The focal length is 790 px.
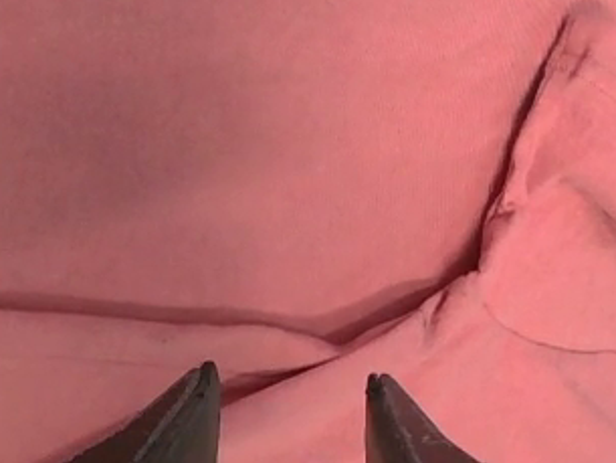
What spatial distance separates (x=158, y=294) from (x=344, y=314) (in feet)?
0.22

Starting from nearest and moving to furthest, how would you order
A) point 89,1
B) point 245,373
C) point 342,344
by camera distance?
point 89,1 < point 245,373 < point 342,344

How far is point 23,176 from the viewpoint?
18.2 centimetres

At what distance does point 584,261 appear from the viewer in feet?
1.06

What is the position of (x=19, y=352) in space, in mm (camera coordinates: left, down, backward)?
(70, 30, -192)

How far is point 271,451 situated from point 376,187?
91 mm

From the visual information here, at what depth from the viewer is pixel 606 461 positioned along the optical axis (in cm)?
36.6

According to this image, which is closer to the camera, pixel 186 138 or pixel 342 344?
pixel 186 138

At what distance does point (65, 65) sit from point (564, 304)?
22.3 centimetres

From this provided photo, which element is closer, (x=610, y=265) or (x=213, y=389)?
(x=213, y=389)

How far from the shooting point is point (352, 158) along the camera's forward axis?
0.777 ft

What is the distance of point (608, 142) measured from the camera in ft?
0.97

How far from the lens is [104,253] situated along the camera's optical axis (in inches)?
7.87

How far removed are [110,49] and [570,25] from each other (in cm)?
16.4

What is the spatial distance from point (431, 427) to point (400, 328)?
0.469 feet

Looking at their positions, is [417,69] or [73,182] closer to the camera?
[73,182]

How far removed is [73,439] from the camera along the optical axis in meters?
0.21

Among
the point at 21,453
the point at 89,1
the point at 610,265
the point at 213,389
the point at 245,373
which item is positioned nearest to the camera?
the point at 213,389

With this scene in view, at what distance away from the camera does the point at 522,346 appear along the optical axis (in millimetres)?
312

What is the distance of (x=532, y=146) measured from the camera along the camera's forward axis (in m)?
0.28

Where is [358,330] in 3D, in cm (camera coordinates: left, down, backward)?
(-1.7, 3.3, -26.2)

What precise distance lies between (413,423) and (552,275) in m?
0.21

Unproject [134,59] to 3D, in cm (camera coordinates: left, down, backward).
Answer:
(4.1, -4.0, -18.9)
